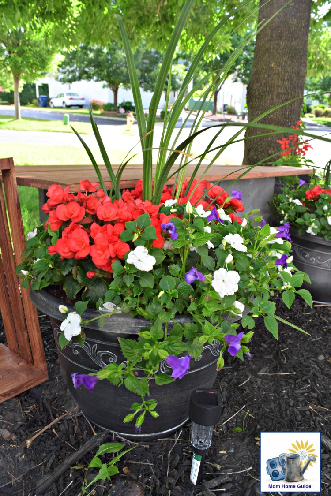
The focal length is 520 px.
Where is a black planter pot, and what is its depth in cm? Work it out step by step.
Location: (120, 398)
Endpoints: (30, 296), (187, 410)
Size in the image = √((187 − 30)² + (410 − 296)²) = 194 px
Physical size ≈ 35.3 cm
Depth = focal length × physical size / size in the image = 520 × 35.3 / 194 = 94.6 cm
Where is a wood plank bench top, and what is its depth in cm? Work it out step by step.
Location: (136, 173)
Endpoints: (17, 176), (312, 171)
Size in the image = √((312 − 17)² + (176 − 171)²) = 295 px
Physical size ≈ 75.1 cm
Depth = focal length × physical size / size in the image = 520 × 75.1 / 295 = 132.4 cm
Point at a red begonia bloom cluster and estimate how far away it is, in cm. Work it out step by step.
Location: (112, 218)
Endpoints: (45, 227), (242, 202)
Size in the image = √((242 − 45)² + (227 − 202)²) = 199 px
Physical size ≈ 33.6 cm
Depth = focal length × physical size / size in the image = 520 × 33.6 / 199 = 87.8 cm
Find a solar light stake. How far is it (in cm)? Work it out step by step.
Location: (202, 426)
Endpoints: (194, 484), (207, 387)
Size in the image = √((207 − 194)² + (484 − 387)²) = 98 px
Physical size ≈ 16.2 cm
Depth = focal length × physical size / size in the image = 520 × 16.2 / 98 = 86.0 cm
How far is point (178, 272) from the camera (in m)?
0.871
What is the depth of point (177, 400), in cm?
95.3
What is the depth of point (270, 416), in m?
1.081
